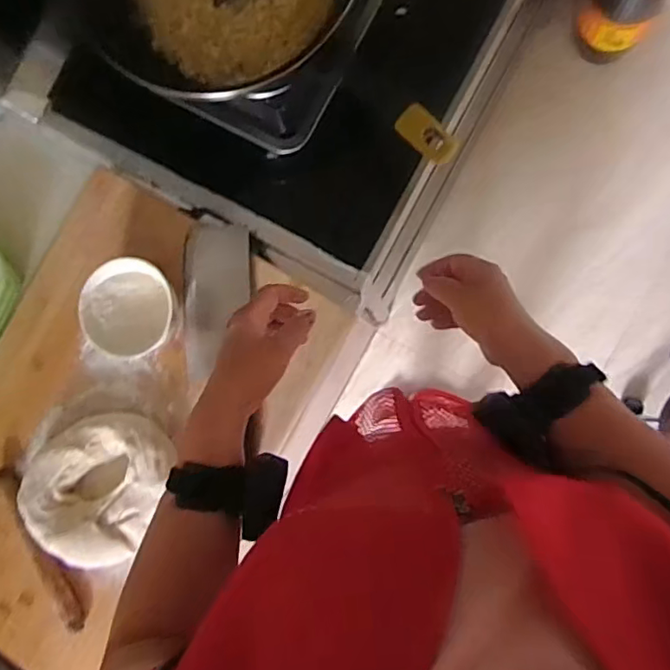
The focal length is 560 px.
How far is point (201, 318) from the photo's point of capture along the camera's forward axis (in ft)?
2.28

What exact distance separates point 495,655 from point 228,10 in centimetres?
66.4

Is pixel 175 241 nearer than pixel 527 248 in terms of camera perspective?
Yes

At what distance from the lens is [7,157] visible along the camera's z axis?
773 mm

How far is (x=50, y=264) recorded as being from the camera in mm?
717

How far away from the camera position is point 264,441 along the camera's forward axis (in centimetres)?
66.8

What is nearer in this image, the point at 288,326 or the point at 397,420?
the point at 288,326

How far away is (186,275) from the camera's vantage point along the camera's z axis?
27.22 inches

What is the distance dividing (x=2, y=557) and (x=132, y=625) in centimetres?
38.5

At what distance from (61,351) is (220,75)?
393mm

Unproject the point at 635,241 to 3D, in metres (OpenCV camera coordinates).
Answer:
(0.754, -0.233, 1.395)

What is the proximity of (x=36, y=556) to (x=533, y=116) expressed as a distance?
4.583ft

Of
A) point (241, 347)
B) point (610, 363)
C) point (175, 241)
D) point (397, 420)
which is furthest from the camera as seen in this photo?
point (610, 363)

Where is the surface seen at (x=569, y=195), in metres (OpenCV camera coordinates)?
(0.606, -0.362, 1.439)

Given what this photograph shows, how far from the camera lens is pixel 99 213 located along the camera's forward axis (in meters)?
0.71

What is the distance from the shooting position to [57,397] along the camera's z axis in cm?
71.7

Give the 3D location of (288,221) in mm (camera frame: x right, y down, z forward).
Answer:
(-68, -168, 819)

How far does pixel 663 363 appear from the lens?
4.478 feet

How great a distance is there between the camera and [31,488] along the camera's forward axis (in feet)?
2.19

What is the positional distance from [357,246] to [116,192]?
1.107 ft

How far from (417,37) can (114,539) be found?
72.0cm

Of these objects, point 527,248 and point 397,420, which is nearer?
point 397,420

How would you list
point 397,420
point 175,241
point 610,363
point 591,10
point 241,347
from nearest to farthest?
point 241,347 < point 397,420 < point 175,241 < point 591,10 < point 610,363
